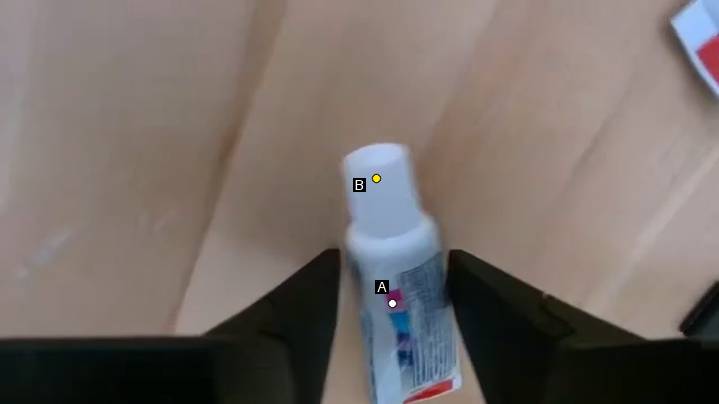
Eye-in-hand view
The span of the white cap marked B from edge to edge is 0.017 metres.
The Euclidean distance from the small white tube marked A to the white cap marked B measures 0.033 metres.
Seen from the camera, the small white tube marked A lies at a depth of 0.094 metres.
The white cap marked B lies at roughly 0.087 metres from the camera.
